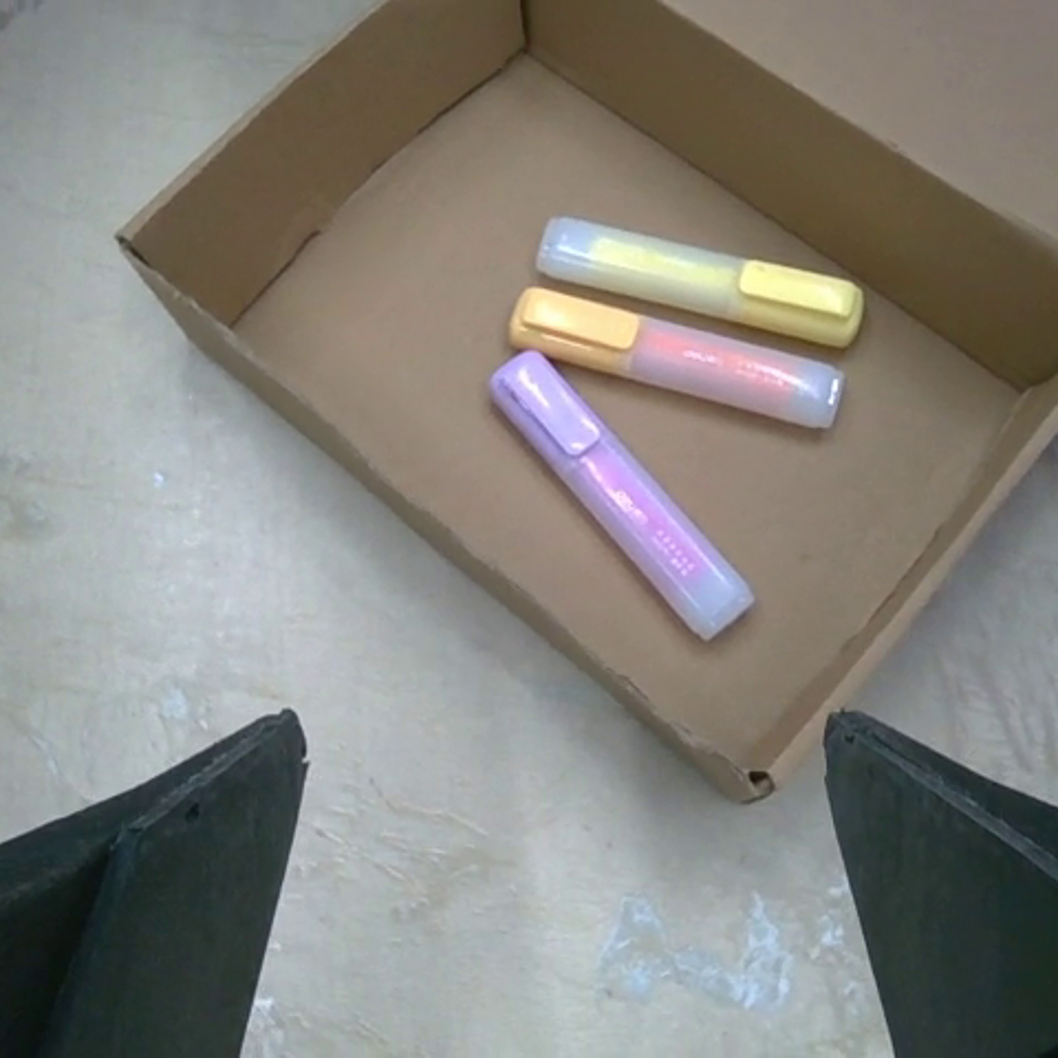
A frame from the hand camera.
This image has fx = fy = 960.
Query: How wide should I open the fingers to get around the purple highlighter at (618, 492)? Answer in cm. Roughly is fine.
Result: 2 centimetres
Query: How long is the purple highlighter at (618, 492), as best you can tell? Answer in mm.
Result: 116 millimetres
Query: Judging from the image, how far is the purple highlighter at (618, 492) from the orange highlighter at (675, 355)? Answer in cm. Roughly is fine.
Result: 5 centimetres
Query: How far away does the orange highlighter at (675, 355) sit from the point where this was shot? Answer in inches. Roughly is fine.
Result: 13 inches
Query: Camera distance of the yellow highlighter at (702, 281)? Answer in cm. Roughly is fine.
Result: 34 centimetres
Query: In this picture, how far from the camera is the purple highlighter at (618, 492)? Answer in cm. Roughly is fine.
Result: 32 centimetres
